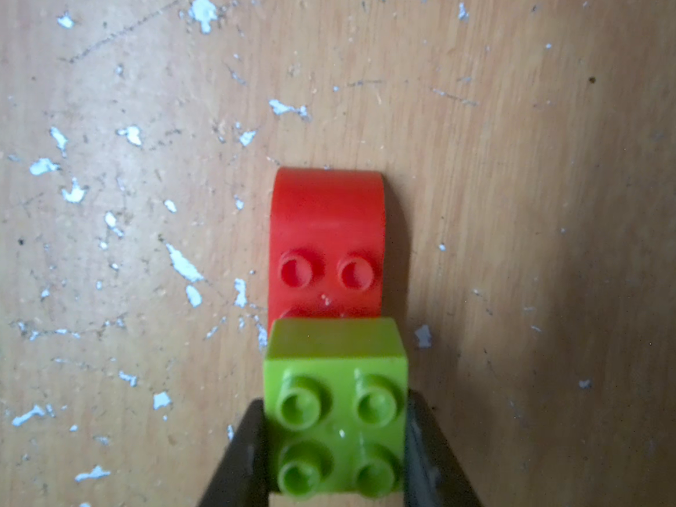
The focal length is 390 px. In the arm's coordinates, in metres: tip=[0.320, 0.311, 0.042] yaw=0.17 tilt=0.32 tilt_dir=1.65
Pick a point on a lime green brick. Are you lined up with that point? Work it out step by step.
Lime green brick: pixel (336, 425)
Spot straight below the gripper: (325, 418)
Error right in the picture ≈ 0.002 m
Error up in the picture ≈ 0.006 m
Picture right, in the arm's axes = (cos(yaw), sin(yaw)) = (cos(0.17), sin(0.17)) = (0.986, 0.169)
Picture up, in the arm's axes = (-sin(yaw), cos(yaw)) = (-0.169, 0.986)
Move = error right × picture right + error up × picture up = 0.002 × (0.986, 0.169) + 0.006 × (-0.169, 0.986) = (0.001, 0.006) m
New position = tip + move = (0.320, 0.311) + (0.001, 0.006) = (0.321, 0.317) m
Distance to move = √(0.001² + 0.006²) = 0.006 m
Lined up (within 0.02 m)? 0.006 < 0.02, so yes
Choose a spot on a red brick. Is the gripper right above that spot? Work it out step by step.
Red brick: pixel (326, 237)
Spot straight below the gripper: (325, 418)
Error right in the picture ≈ 0.001 m
Error up in the picture ≈ 0.038 m
Picture right, in the arm's axes = (cos(yaw), sin(yaw)) = (cos(0.17), sin(0.17)) = (0.986, 0.169)
Picture up, in the arm's axes = (-sin(yaw), cos(yaw)) = (-0.169, 0.986)
Move = error right × picture right + error up × picture up = 0.001 × (0.986, 0.169) + 0.038 × (-0.169, 0.986) = (-0.005, 0.038) m
New position = tip + move = (0.320, 0.311) + (-0.005, 0.038) = (0.315, 0.349) m
Distance to move = √((-0.005)² + 0.038²) = 0.038 m
Lined up (within 0.02 m)? 0.038 ≥ 0.02, so no
